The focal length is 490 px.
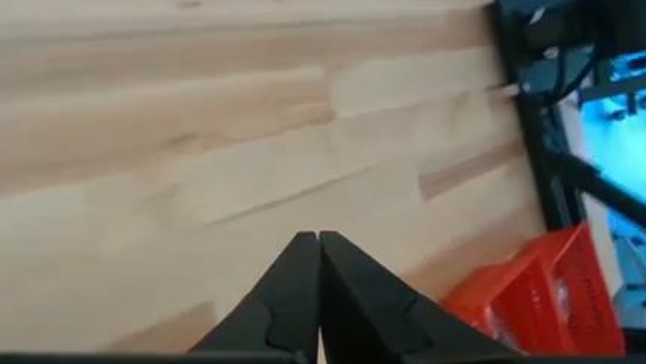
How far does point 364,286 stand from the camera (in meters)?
0.078

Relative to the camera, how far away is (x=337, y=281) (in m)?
0.083

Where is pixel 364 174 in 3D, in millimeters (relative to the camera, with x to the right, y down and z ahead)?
(33, -6, 402)

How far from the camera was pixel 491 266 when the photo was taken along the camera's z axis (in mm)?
476

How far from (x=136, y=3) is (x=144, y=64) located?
38mm

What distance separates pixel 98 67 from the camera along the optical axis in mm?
264

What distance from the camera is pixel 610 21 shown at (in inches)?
20.05

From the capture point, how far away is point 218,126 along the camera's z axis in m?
0.313

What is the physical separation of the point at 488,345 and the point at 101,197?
24.1cm

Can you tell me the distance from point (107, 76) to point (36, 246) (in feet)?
0.332

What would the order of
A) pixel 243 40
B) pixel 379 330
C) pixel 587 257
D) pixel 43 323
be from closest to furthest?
pixel 379 330, pixel 43 323, pixel 243 40, pixel 587 257

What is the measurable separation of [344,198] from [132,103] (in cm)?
17.7

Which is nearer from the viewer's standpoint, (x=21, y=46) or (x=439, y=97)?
(x=21, y=46)

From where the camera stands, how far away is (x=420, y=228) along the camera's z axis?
44.2cm

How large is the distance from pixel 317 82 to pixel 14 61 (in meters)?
0.211

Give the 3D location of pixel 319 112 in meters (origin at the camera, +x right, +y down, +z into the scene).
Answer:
(-0.004, -0.053, 0.376)

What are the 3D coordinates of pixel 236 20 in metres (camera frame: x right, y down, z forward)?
(-0.061, -0.112, 0.333)

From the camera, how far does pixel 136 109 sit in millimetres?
277

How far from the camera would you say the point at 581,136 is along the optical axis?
713 mm

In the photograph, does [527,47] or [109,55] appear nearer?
[109,55]

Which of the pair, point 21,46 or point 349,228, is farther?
point 349,228

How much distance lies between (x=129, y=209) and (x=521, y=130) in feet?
1.575

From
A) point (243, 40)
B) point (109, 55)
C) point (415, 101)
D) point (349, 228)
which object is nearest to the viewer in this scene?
point (109, 55)
